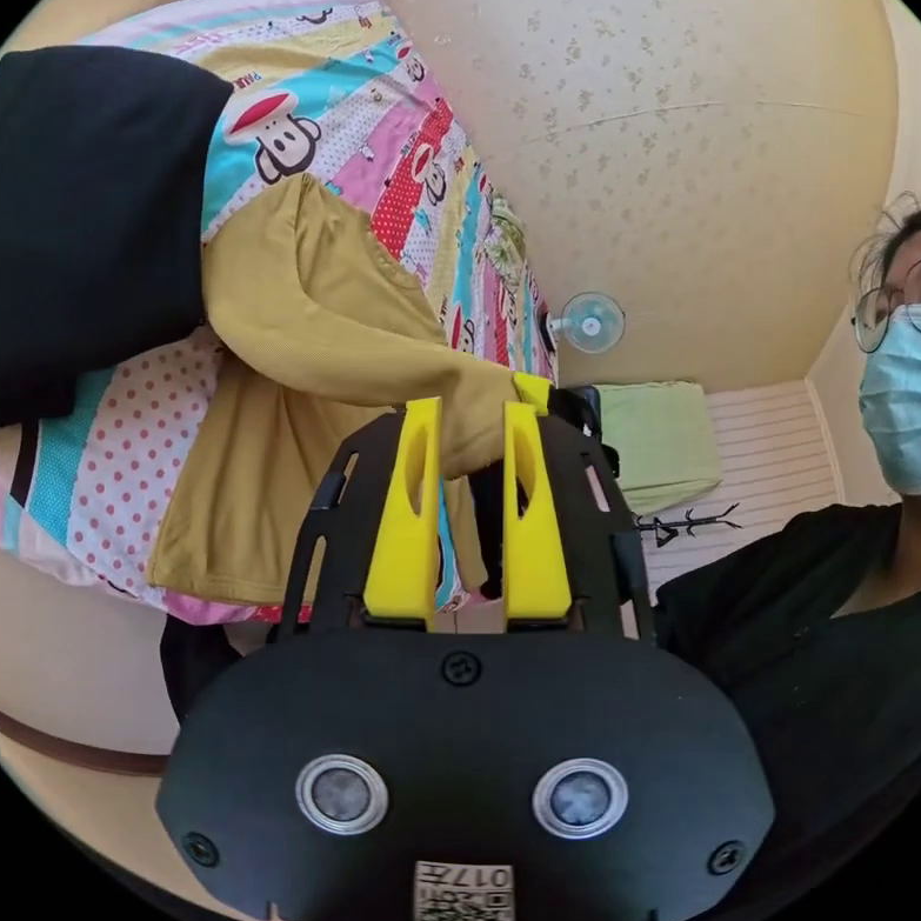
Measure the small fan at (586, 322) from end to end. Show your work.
Physical size ≈ 32.2 cm
Edge pixels: (567, 302), (610, 347)
Size in the image = √((610 - 567)² + (347 - 302)²) = 62 px
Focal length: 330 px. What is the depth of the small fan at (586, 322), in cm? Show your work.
Depth = focal length × physical size / size in the image = 330 × 32.2 / 62 = 171.4 cm
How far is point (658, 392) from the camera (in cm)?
229.5
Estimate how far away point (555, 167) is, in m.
1.15
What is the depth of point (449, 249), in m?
0.82
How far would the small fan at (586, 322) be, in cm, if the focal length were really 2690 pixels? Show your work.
Depth = focal length × physical size / size in the image = 2690 × 32.2 / 62 = 1397.1 cm
